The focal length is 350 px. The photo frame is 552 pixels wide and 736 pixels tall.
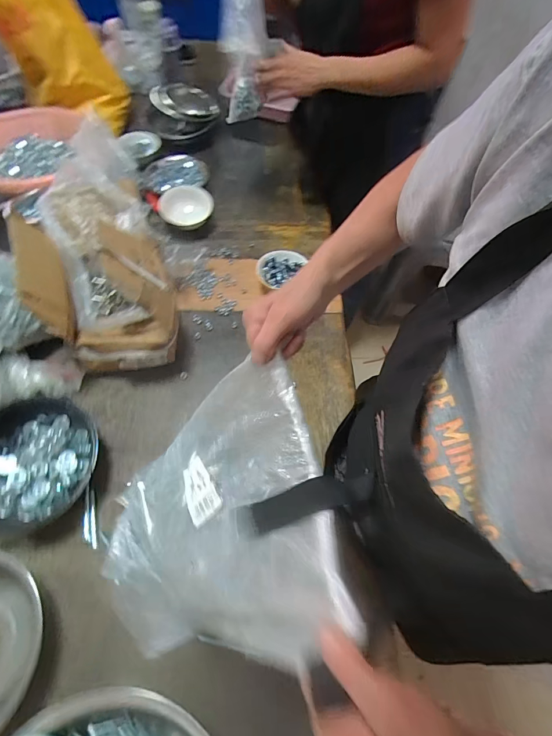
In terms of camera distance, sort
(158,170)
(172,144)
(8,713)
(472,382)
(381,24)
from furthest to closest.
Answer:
(172,144)
(158,170)
(381,24)
(8,713)
(472,382)

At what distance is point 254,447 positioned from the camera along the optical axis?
38.3 centimetres

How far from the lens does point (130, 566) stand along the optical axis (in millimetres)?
544

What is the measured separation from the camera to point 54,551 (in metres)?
0.568

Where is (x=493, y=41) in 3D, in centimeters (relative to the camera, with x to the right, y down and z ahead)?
(63.4, -95.4, 106.0)

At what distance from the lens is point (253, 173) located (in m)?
1.060

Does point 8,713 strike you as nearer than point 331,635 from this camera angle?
No

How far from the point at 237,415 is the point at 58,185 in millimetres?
600

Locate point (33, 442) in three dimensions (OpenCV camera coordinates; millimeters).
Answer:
(-444, 137, 642)

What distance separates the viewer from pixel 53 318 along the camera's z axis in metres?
0.595

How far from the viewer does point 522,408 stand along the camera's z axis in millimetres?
195

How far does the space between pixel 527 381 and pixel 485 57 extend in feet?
4.522

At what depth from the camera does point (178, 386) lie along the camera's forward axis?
0.740 m

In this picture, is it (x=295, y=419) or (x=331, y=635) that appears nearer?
(x=331, y=635)

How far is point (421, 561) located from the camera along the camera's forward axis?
1.102 ft

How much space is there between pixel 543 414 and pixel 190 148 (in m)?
1.195

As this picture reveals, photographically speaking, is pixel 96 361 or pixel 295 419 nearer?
pixel 295 419

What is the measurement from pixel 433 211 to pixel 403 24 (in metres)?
0.640

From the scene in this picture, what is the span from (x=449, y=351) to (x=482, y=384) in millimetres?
31

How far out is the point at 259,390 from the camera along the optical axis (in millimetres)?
369

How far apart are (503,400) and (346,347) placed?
608 millimetres

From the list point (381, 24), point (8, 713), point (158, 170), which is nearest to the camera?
point (8, 713)

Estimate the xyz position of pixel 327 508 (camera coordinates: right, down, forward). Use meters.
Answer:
(0.048, 0.132, 0.329)
